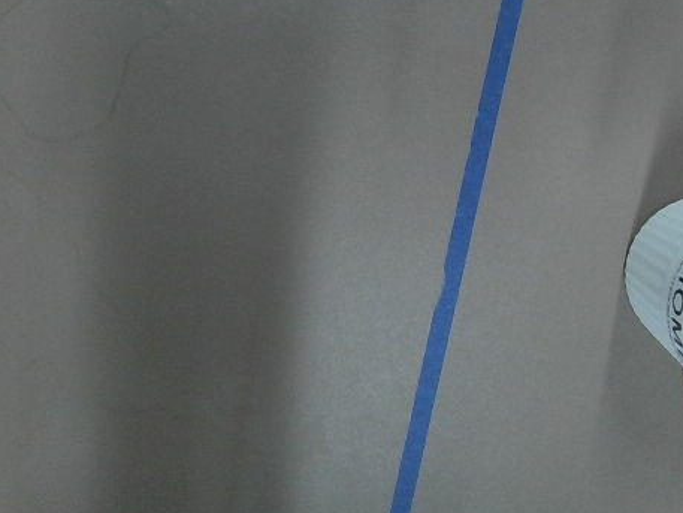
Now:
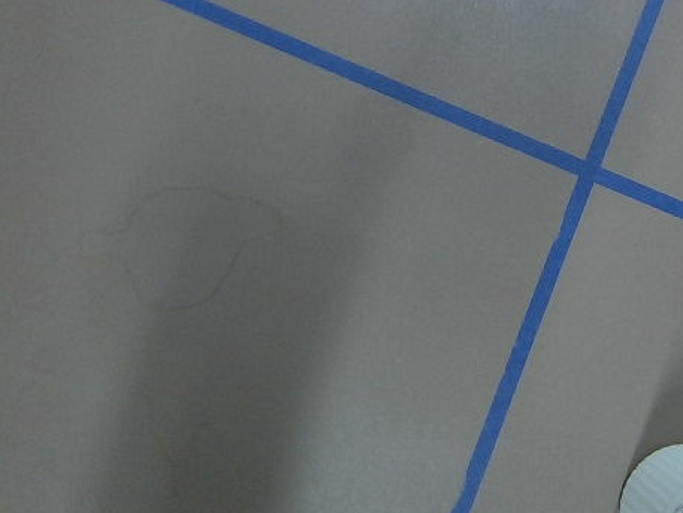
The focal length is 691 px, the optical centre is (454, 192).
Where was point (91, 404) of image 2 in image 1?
[12, 258]
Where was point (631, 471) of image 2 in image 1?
[634, 236]
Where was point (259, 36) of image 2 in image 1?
out of view
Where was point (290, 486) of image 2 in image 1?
[252, 310]
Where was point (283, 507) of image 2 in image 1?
[249, 333]
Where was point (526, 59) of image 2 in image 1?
out of view
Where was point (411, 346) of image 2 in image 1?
[355, 137]
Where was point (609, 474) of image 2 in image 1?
[608, 244]
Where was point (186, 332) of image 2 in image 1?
[93, 163]
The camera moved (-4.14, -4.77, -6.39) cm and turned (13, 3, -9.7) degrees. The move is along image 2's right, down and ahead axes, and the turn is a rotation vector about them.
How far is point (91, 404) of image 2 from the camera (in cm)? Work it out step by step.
Match in image 1: (12, 258)
Lens distortion: small
With the camera's turn undone = (12, 258) rotated by (-13, -3, 9.7) degrees = (-78, 341)
Disparity in x = -78 − 91 = -169 px
Pixels from centre = -78 − 454 = -532 px
Depth = (focal length × move right − pixels from centre × move ahead) / disparity = (691 × (-4.14) − (-532) × (-6.39)) / (-169) = (-2860.74 − 3399.48) / (-169) = -6260.22 / (-169) = 37.0 cm
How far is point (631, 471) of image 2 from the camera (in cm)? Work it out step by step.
Match in image 1: (634, 236)
Lens distortion: small
With the camera's turn undone = (634, 236) rotated by (-13, -3, 9.7) degrees = (579, 425)
Disparity in x = 579 − 631 = -52 px
Pixels from centre = 579 − 454 = 125 px
Depth = (focal length × move right − pixels from centre × move ahead) / disparity = (691 × (-4.14) − 125 × (-6.39)) / (-52) = (-2860.74 − (-798.75)) / (-52) = -2061.99 / (-52) = 39.7 cm
